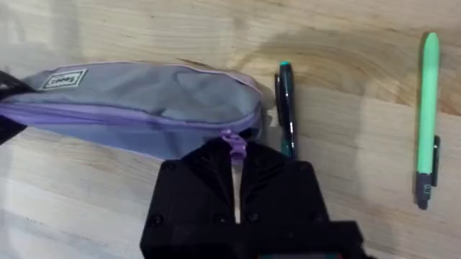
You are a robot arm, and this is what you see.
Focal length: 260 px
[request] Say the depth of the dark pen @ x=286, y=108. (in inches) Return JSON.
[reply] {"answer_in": 9.3}
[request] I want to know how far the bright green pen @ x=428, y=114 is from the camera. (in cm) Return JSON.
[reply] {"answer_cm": 21.3}
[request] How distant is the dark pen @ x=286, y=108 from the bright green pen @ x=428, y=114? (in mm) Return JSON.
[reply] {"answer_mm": 114}
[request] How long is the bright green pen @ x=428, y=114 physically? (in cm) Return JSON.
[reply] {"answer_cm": 14.8}
